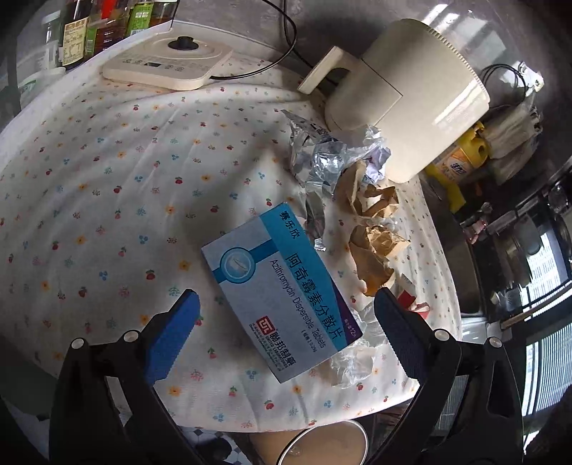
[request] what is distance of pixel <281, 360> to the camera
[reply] 121 mm
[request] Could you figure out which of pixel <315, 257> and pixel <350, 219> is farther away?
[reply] Pixel <350, 219>
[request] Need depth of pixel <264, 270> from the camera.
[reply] 132 mm
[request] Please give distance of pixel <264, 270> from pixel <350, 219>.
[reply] 158 mm
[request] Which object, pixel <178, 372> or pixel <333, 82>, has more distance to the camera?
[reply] Pixel <333, 82>
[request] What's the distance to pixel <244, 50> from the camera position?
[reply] 359 mm
